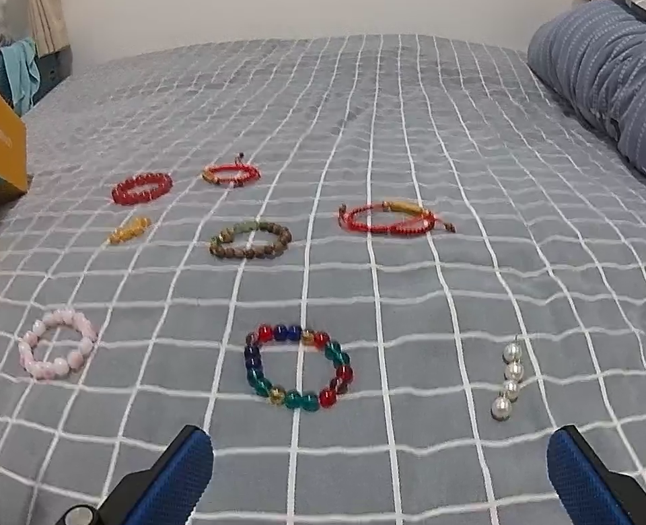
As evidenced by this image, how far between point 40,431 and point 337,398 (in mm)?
191

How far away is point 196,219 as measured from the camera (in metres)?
0.38

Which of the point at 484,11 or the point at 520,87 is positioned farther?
the point at 484,11

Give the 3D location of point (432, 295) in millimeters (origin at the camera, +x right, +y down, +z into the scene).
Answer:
(75, 22, 280)

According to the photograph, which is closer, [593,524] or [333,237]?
[593,524]

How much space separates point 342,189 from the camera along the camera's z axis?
418 mm

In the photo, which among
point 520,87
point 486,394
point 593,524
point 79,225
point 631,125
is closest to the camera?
point 593,524

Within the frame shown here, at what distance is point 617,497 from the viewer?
0.198 ft

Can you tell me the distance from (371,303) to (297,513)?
15.0cm

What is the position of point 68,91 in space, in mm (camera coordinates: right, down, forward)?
(-806, -553, 1041)

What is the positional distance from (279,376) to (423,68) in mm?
901

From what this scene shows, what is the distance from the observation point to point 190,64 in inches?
40.15

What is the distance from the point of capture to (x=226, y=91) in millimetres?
855

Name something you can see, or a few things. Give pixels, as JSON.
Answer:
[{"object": "multicoloured glass bracelet", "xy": [298, 368]}]

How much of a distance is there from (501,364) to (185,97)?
0.86 metres

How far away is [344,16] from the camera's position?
3.535ft

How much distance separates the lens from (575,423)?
0.19 m

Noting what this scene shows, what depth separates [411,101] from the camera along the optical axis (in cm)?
74.2
